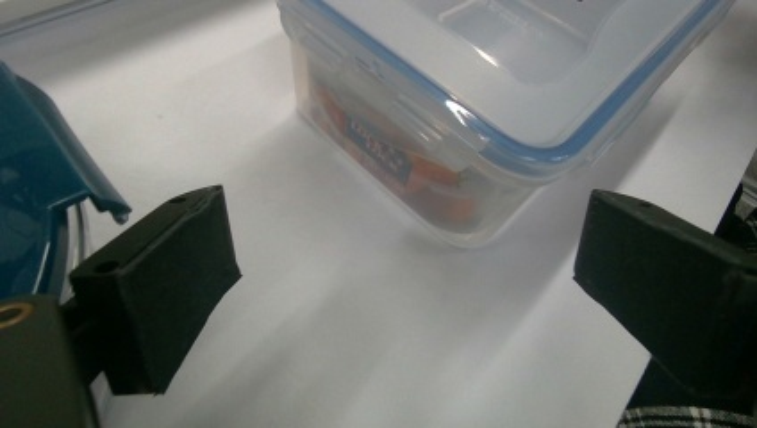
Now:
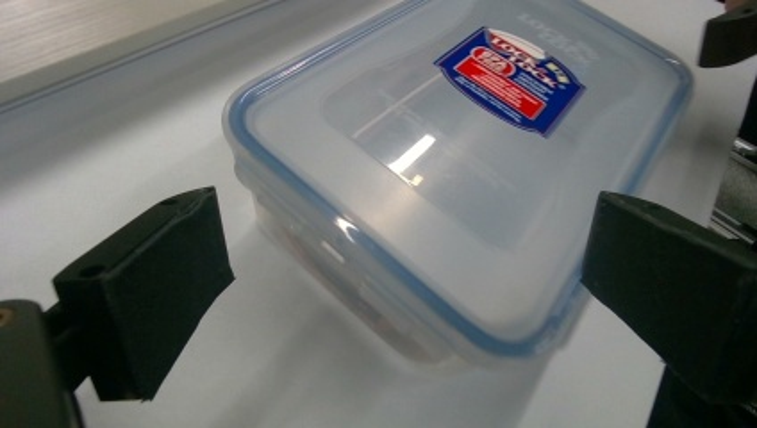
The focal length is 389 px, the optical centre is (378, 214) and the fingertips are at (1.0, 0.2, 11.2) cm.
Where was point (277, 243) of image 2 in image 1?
[314, 124]
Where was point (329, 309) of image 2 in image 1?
[363, 190]
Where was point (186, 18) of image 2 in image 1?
out of view
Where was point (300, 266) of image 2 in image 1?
[335, 144]
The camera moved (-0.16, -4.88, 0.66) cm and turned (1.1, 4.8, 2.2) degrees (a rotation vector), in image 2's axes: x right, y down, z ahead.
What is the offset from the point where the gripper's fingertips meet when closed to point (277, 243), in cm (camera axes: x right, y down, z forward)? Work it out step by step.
Same point in image 1: (314, 124)
Lens distortion: small
Without the rotation = (314, 124) rotated by (-1.1, -4.8, -2.2) degrees = (277, 133)
Disparity in y = 133 - 243 = -110 px
Pixels from centre = 133 - 214 = -81 px
Depth = (focal length * move down - pixels from centre * move ahead) / disparity = (389 * (-4.88) - (-81) * 0.66) / (-110) = (-1898.32 - (-53.46)) / (-110) = -1844.86 / (-110) = 16.8 cm
Right of the camera = (x - centre x) * depth / focal length = (277 - 378) * 16.8 / 389 = -4.4 cm
Down from the camera = (y - centre y) * depth / focal length = (243 - 214) * 16.8 / 389 = 1.3 cm
Offset = (right, down, depth) - fingertips = (-4.4, 1.3, 16.8) - (1.0, 0.2, 11.2) = (-5.4, 1.1, 5.6) cm
Would closing now pinch that exact spot? no
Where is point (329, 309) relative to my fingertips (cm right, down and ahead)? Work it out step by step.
Same point in image 1: (363, 190)
Lens distortion: small
Without the rotation = (363, 190) rotated by (-1.1, -4.8, -2.2) degrees = (329, 199)
Disparity in y = 199 - 309 = -110 px
Pixels from centre = 199 - 214 = -15 px
Depth = (focal length * move down - pixels from centre * move ahead) / disparity = (389 * (-4.88) - (-15) * 0.66) / (-110) = (-1898.32 - (-9.9)) / (-110) = -1888.42 / (-110) = 17.2 cm
Right of the camera = (x - centre x) * depth / focal length = (329 - 378) * 17.2 / 389 = -2.2 cm
Down from the camera = (y - centre y) * depth / focal length = (309 - 214) * 17.2 / 389 = 4.2 cm
Offset = (right, down, depth) - fingertips = (-2.2, 4.2, 17.2) - (1.0, 0.2, 11.2) = (-3.2, 4.0, 6.0) cm
Would closing now pinch that exact spot? no
